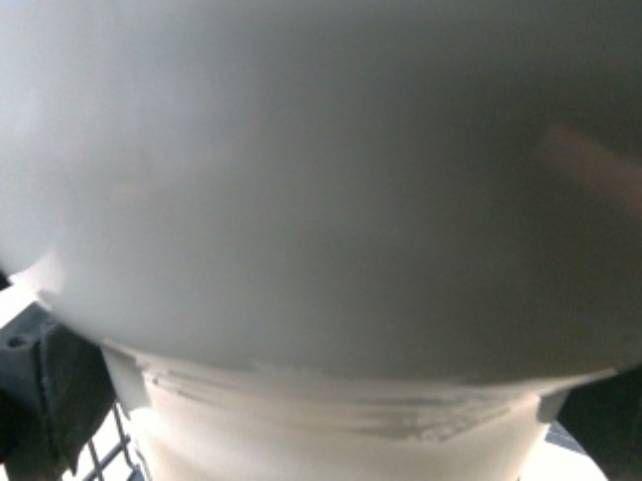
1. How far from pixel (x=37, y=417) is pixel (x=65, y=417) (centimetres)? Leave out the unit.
0.5
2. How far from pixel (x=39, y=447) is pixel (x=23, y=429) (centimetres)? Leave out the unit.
0.4
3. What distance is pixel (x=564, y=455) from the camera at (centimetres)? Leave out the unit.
34.7
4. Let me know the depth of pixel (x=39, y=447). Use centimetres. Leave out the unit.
6.6
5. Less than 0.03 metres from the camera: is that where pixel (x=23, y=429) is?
no
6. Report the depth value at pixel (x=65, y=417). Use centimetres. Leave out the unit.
6.8
